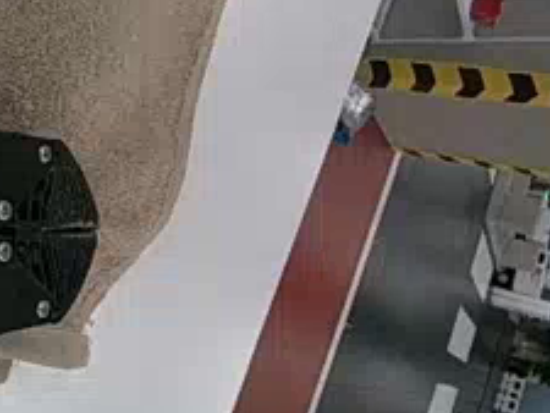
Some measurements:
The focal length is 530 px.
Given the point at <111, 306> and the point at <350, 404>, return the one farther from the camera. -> From the camera's viewpoint, the farther of the point at <111, 306> and the point at <350, 404> is the point at <350, 404>.
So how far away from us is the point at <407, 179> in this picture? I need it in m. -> The camera depth at the point at <407, 179> is 3.43 m.
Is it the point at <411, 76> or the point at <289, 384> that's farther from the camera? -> Of the point at <411, 76> and the point at <289, 384>, the camera is farther from the point at <289, 384>.
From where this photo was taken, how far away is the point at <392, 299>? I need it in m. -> From the lens, the point at <392, 299> is about 3.76 m away.
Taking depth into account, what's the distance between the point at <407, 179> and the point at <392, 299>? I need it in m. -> As the crow flies, the point at <407, 179> to the point at <392, 299> is 0.90 m.
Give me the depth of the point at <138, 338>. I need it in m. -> As far as I can tell, the point at <138, 338> is 0.29 m from the camera.
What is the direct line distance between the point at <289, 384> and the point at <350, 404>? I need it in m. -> The vector from the point at <289, 384> to the point at <350, 404> has a length of 1.08 m.
